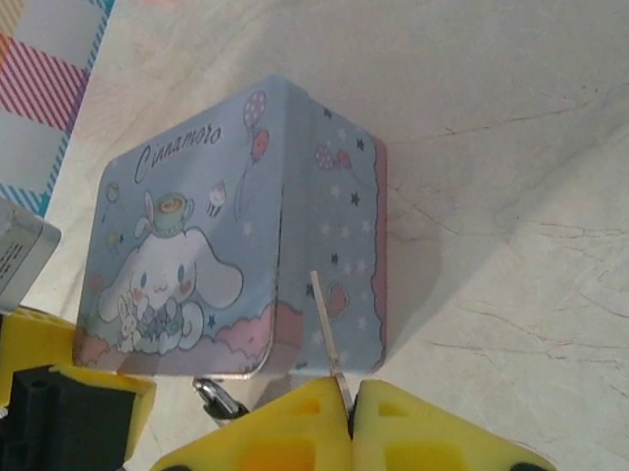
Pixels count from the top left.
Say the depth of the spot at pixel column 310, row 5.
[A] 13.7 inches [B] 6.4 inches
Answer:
A
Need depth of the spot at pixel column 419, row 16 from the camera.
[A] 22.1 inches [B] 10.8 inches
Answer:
B
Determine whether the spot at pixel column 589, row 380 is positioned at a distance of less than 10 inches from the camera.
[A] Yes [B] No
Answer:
A
